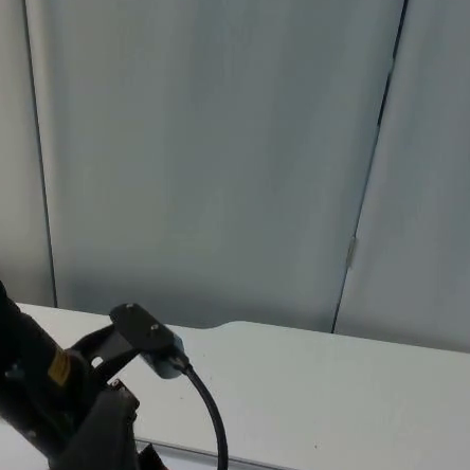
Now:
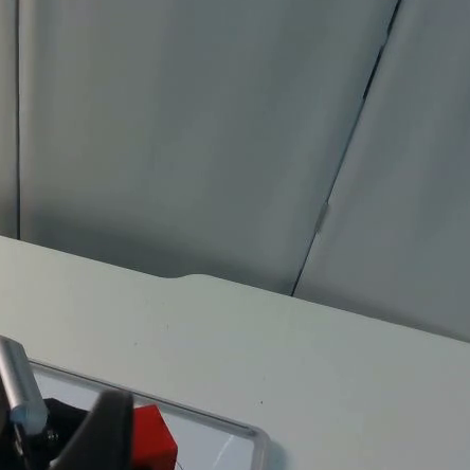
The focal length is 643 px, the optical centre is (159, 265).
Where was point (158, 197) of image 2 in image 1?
[187, 250]
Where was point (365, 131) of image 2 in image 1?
[383, 165]
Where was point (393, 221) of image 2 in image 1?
[424, 248]
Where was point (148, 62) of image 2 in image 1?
[163, 126]
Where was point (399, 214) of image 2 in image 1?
[429, 240]
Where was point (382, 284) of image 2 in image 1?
[422, 311]
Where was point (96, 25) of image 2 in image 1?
[110, 98]
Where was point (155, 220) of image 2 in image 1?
[186, 273]
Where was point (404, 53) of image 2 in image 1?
[411, 86]
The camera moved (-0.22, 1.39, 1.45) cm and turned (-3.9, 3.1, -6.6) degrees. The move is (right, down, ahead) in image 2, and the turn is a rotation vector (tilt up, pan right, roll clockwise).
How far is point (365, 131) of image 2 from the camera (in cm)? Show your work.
Match in image 1: (383, 165)
Lens distortion: small
Without the rotation = (383, 165) rotated by (3.9, -3.1, 6.6) degrees = (359, 146)
Disparity in y = 146 - 131 = 15 px
Pixels from centre = 146 - 265 = -119 px
Depth = (focal length × move down - pixels from centre × move ahead) / disparity = (643 × 1.39 - (-119) × 1.45) / 15 = (893.77 - (-172.55)) / 15 = 1066.32 / 15 = 71.1 cm
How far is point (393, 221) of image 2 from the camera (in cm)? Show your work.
Match in image 1: (424, 248)
Lens distortion: small
Without the rotation = (424, 248) rotated by (3.9, -3.1, 6.6) degrees = (387, 233)
Disparity in y = 233 - 221 = 12 px
Pixels from centre = 233 - 265 = -32 px
Depth = (focal length × move down - pixels from centre × move ahead) / disparity = (643 × 1.39 - (-32) × 1.45) / 12 = (893.77 - (-46.4)) / 12 = 940.17 / 12 = 78.3 cm
